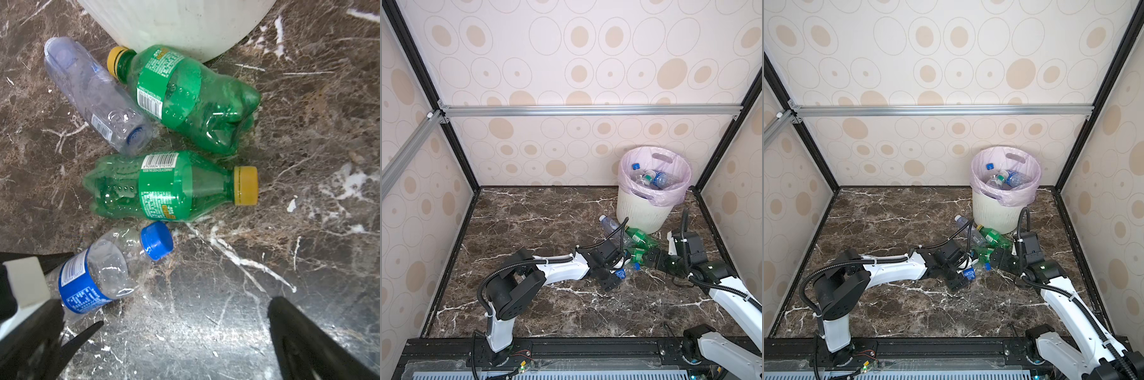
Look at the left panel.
How far is it, along the gripper's heading, from the fingertips to the green bottles at (165, 187) in inches? Leave out the unit.
Answer: 3.6
need to line up on the green bottles at (165, 187), how much each way
Answer in inches.
Answer: right by 0.1; up by 0.4
